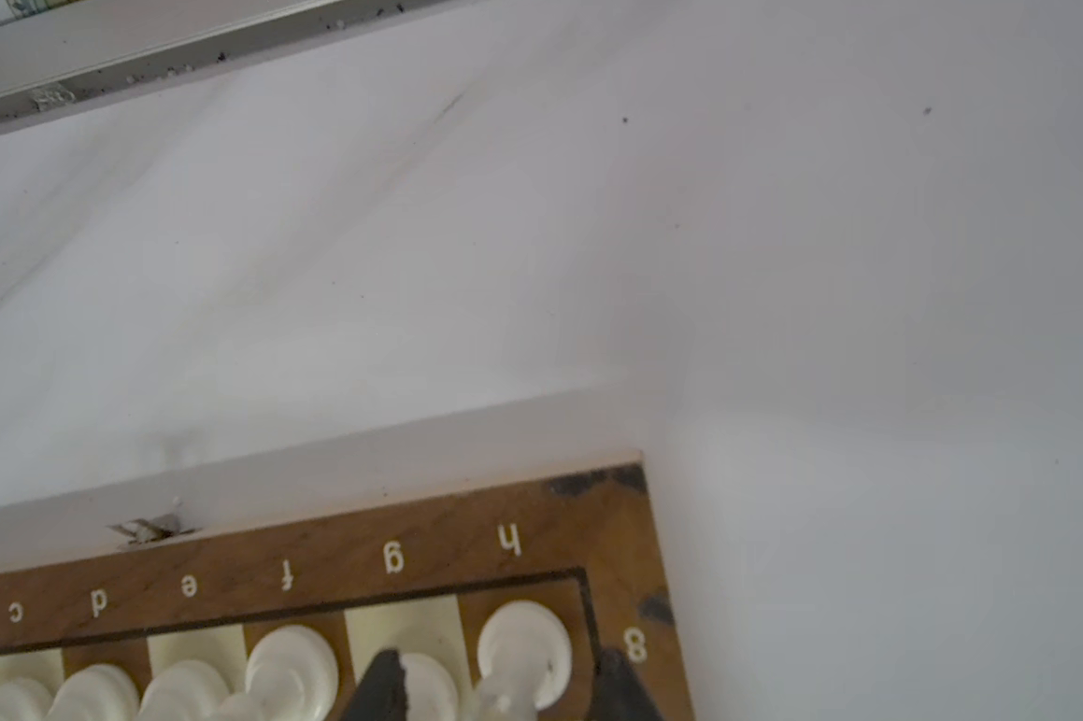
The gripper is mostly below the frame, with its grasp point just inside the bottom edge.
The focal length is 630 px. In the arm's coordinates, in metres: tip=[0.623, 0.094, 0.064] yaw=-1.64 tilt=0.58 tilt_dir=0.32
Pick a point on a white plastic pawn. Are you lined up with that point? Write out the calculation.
White plastic pawn: pixel (526, 647)
Going straight down, the gripper lands at: (514, 628)
Offset right in the picture ≈ 0.002 m
Offset up in the picture ≈ -0.002 m
Picture right, in the arm's axes = (cos(yaw), sin(yaw)) = (cos(-1.64), sin(-1.64)) = (-0.069, -0.998)
Picture up, in the arm's axes = (-sin(yaw), cos(yaw)) = (0.998, -0.069)
Move = offset right × picture right + offset up × picture up = 0.002 × (-0.069, -0.998) + (-0.002) × (0.998, -0.069) = (-0.002, -0.002) m
New position = tip + move = (0.623, 0.094) + (-0.002, -0.002) = (0.621, 0.092) m
Length of the move = √((-0.002)² + (-0.002)²) = 0.003 m
Lined up (within 0.02 m)? 0.003 < 0.02, so yes
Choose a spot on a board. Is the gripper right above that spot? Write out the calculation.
Board: pixel (401, 573)
Going straight down, the gripper lands at: (514, 628)
Offset right in the picture ≈ -0.025 m
Offset up in the picture ≈ 0.005 m
Picture right, in the arm's axes = (cos(yaw), sin(yaw)) = (cos(-1.64), sin(-1.64)) = (-0.069, -0.998)
Picture up, in the arm's axes = (-sin(yaw), cos(yaw)) = (0.998, -0.069)
Move = offset right × picture right + offset up × picture up = -0.025 × (-0.069, -0.998) + 0.005 × (0.998, -0.069) = (0.007, 0.025) m
New position = tip + move = (0.623, 0.094) + (0.007, 0.025) = (0.630, 0.119) m
Length of the move = √(0.007² + 0.025²) = 0.026 m
Lined up (within 0.02 m)? 0.026 ≥ 0.02, so no
